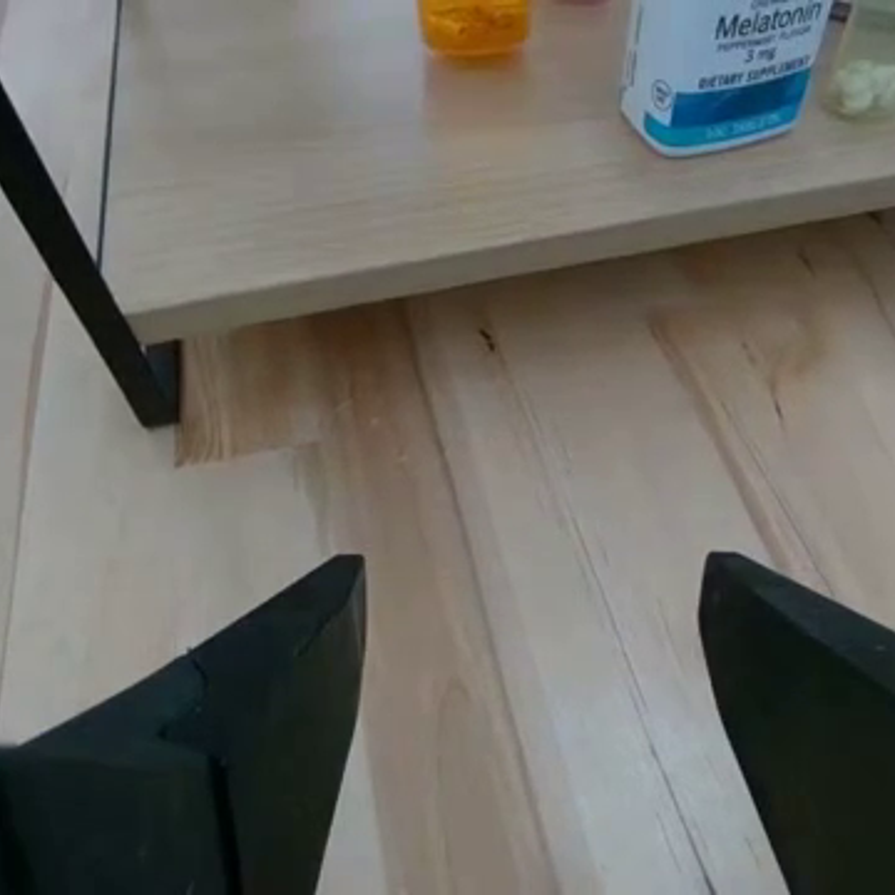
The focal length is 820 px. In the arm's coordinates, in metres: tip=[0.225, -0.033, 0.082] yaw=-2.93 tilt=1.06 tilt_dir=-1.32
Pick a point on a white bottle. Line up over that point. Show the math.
White bottle: pixel (719, 58)
Where the gripper would land: (544, 805)
Error right in the picture ≈ 0.054 m
Error up in the picture ≈ 0.165 m
Picture right, in the arm's axes = (cos(yaw), sin(yaw)) = (cos(-2.93), sin(-2.93)) = (-0.978, -0.210)
Picture up, in the arm's axes = (-sin(yaw), cos(yaw)) = (0.210, -0.978)
Move = error right × picture right + error up × picture up = 0.054 × (-0.978, -0.210) + 0.165 × (0.210, -0.978) = (-0.018, -0.173) m
Target = tip + move = (0.225, -0.033) + (-0.018, -0.173) = (0.207, -0.206) m
Distance to move = √((-0.018)² + (-0.173)²) = 0.174 m
Already lined up (within 0.02 m)? 0.174 ≥ 0.02, so no
